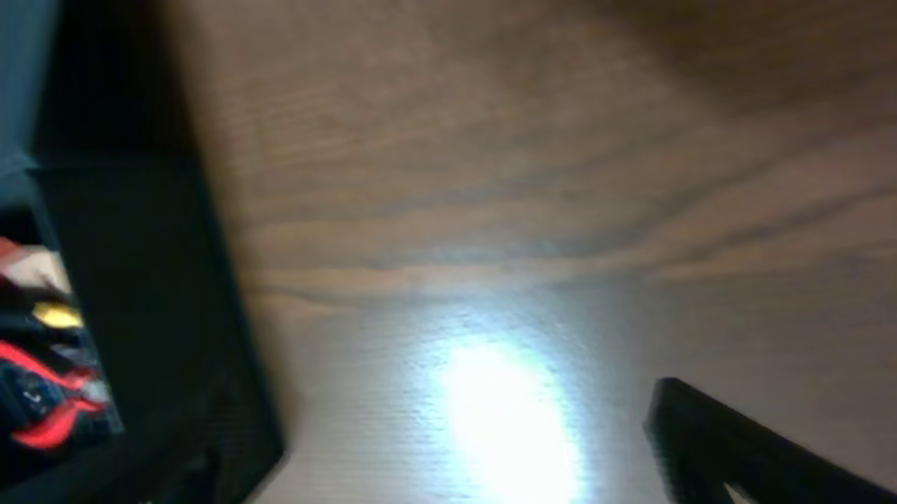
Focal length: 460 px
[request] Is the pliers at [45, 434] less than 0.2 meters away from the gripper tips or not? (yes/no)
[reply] No
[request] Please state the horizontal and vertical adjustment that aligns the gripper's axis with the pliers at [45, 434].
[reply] 0.252 meters left, 0.152 meters down
